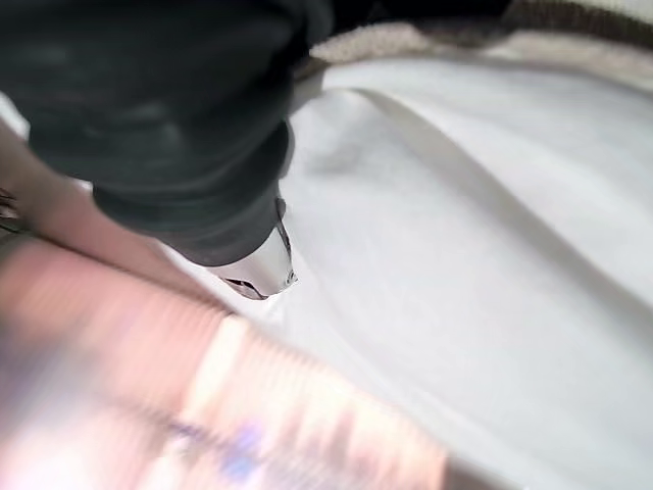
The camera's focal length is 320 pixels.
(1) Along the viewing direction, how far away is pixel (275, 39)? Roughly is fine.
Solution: 0.08 m
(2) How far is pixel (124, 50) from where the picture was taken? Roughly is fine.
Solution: 0.06 m
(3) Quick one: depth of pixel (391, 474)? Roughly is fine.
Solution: 1.28 m
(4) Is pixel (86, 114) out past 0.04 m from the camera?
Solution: Yes
